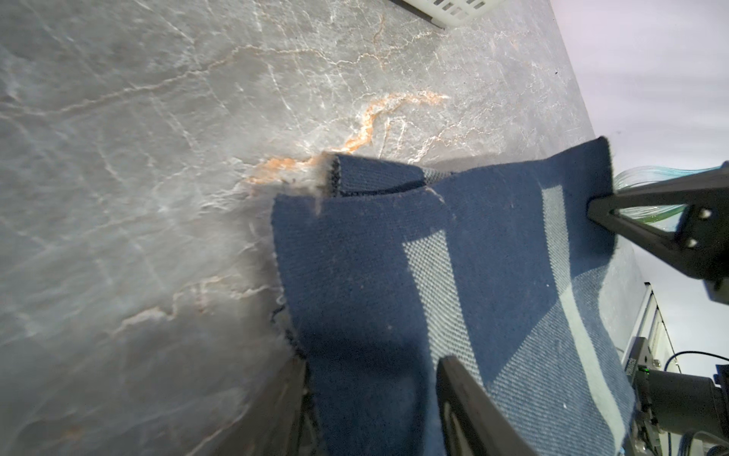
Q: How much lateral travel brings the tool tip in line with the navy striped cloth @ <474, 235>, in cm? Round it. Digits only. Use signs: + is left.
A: -6
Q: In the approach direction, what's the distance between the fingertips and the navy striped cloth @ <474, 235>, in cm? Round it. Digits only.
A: 7
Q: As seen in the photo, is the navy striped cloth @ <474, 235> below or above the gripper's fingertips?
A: above
